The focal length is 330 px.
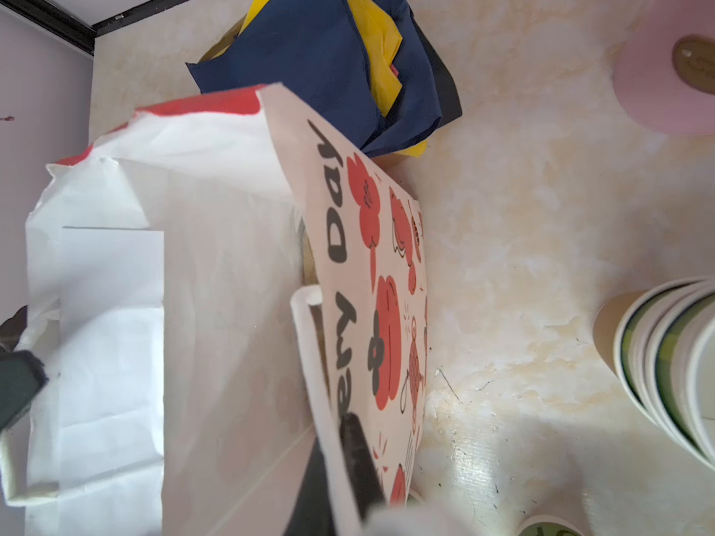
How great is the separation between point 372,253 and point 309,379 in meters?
0.064

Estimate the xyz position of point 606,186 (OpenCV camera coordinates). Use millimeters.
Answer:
(212, -67, 289)

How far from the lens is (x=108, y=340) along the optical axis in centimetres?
15.1

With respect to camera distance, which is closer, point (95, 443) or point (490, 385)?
point (95, 443)

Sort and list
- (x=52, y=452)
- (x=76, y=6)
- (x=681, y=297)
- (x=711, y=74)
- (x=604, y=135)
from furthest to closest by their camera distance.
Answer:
1. (x=76, y=6)
2. (x=604, y=135)
3. (x=711, y=74)
4. (x=681, y=297)
5. (x=52, y=452)

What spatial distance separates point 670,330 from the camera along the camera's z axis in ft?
0.529

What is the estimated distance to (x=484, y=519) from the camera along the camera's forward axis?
32.1 cm

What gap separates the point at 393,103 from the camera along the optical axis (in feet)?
0.936

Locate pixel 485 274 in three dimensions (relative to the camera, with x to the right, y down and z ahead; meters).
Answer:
(0.120, 0.004, 0.321)

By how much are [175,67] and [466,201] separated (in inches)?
18.05

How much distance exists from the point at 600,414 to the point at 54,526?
0.366 metres

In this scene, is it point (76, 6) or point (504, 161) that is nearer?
point (504, 161)

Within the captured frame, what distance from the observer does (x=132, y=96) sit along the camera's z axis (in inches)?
19.22

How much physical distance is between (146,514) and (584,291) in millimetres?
334

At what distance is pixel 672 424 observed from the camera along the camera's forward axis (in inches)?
6.43

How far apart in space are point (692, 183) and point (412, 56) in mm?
241

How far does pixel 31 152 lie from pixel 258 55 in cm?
45.4

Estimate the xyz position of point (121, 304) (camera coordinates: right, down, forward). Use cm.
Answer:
(-11.2, 1.6, 15.1)

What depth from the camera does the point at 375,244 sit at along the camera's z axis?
14.3cm

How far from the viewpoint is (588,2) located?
0.292 m

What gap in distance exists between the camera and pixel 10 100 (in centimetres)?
47.2

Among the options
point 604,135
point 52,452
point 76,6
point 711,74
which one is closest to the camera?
point 52,452

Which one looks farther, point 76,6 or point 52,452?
point 76,6
